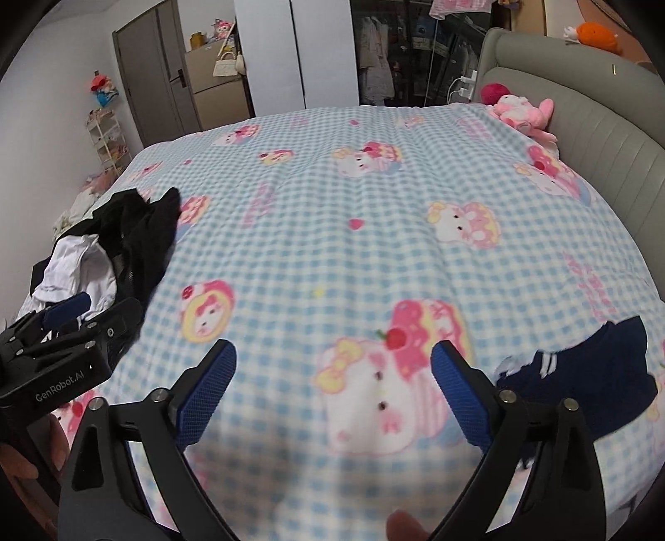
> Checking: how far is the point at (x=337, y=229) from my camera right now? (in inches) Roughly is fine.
Roughly 18 inches from the viewpoint.
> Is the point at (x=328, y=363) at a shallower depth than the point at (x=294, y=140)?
Yes
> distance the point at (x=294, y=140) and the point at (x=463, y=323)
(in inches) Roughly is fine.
Around 31 inches, point to point.
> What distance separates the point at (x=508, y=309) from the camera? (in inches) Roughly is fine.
Maybe 12 inches.
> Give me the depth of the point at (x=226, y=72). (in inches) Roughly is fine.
Roughly 52 inches from the viewpoint.
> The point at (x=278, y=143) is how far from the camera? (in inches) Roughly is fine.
Roughly 32 inches.
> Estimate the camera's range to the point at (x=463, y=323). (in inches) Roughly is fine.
Roughly 12 inches from the viewpoint.
